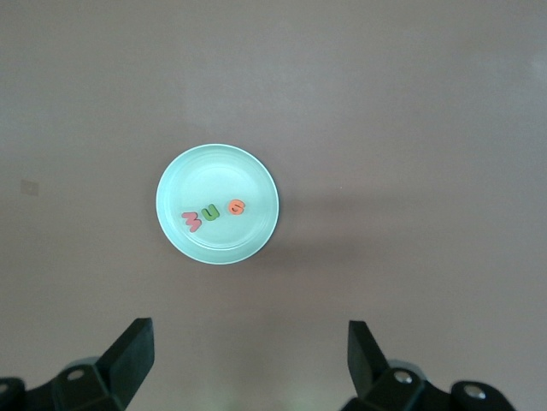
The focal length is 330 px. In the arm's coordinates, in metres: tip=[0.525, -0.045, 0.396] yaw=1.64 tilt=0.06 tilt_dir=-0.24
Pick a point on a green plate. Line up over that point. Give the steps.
Green plate: pixel (221, 175)
Going straight down, the gripper lands at: (271, 202)
Error right in the image ≈ -0.081 m
Error up in the image ≈ 0.043 m
Image right, in the arm's axes = (cos(yaw), sin(yaw)) = (cos(1.64), sin(1.64)) = (-0.069, 0.998)
Image up, in the arm's axes = (-sin(yaw), cos(yaw)) = (-0.998, -0.069)
Move = error right × image right + error up × image up = -0.081 × (-0.069, 0.998) + 0.043 × (-0.998, -0.069) = (-0.037, -0.084) m
Goal = tip + move = (0.525, -0.045) + (-0.037, -0.084) = (0.488, -0.129) m
Distance to move = √((-0.037)² + (-0.084)²) = 0.092 m
Lined up before moving (within 0.02 m)? 0.092 ≥ 0.02, so no
